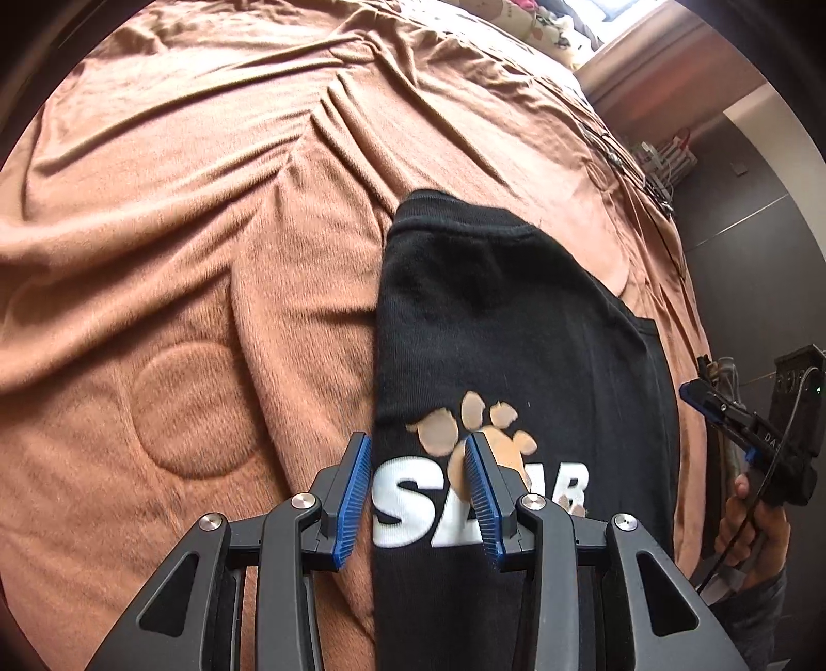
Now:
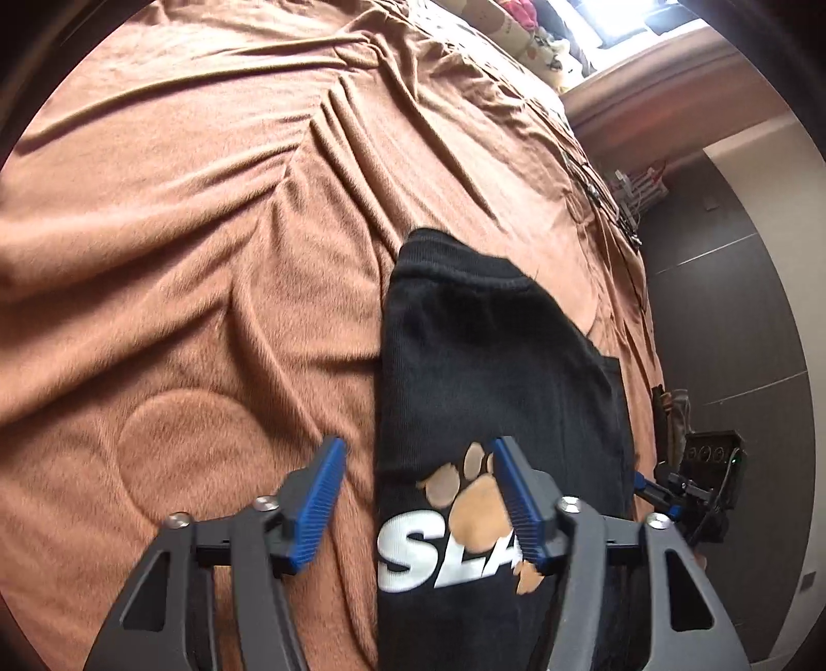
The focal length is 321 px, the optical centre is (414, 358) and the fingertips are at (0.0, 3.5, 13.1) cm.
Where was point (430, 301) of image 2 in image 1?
[422, 251]
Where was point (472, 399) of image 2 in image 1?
[474, 348]
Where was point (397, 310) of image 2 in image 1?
[390, 263]
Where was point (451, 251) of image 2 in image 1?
[443, 204]
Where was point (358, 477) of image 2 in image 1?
[356, 425]
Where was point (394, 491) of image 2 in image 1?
[383, 435]
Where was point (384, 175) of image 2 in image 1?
[383, 152]
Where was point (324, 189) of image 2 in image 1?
[325, 169]
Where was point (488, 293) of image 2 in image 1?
[486, 241]
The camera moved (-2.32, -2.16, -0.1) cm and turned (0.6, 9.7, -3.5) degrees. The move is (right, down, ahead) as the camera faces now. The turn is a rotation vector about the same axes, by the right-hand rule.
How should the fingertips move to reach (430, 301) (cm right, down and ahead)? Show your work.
Match in image 1: (422, 251)
Lens distortion: small
Without the rotation = (422, 251) rotated by (-0.6, -9.7, 3.5) degrees = (374, 253)
Disparity in x = 374 - 430 = -56 px
Pixels from centre = 374 - 414 = -40 px
Depth = (focal length * move right - pixels from centre * move ahead) / disparity = (321 * (-2.32) - (-40) * (-0.1)) / (-56) = (-744.72 - 4) / (-56) = -748.72 / (-56) = 13.4 cm
Right of the camera = (x - centre x) * depth / focal length = (430 - 414) * 13.4 / 321 = 0.7 cm
Down from the camera = (y - centre y) * depth / focal length = (301 - 358) * 13.4 / 321 = -2.4 cm
Offset = (right, down, depth) - fingertips = (0.7, -2.4, 13.4) - (0.0, 3.5, 13.1) = (0.7, -5.9, 0.3) cm
Is that point where the fingertips would close? no
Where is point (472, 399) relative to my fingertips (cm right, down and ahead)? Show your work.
Match in image 1: (474, 348)
Lens distortion: small
Without the rotation = (474, 348) rotated by (-0.6, -9.7, 3.5) degrees = (419, 353)
Disparity in x = 419 - 472 = -53 px
Pixels from centre = 419 - 414 = 5 px
Depth = (focal length * move right - pixels from centre * move ahead) / disparity = (321 * (-2.32) - 5 * (-0.1)) / (-53) = (-744.72 - (-0.5)) / (-53) = -744.22 / (-53) = 14.0 cm
Right of the camera = (x - centre x) * depth / focal length = (472 - 414) * 14.0 / 321 = 2.5 cm
Down from the camera = (y - centre y) * depth / focal length = (399 - 358) * 14.0 / 321 = 1.8 cm
Offset = (right, down, depth) - fingertips = (2.5, 1.8, 14.0) - (0.0, 3.5, 13.1) = (2.5, -1.7, 0.9) cm
Is that point where the fingertips would close? maybe
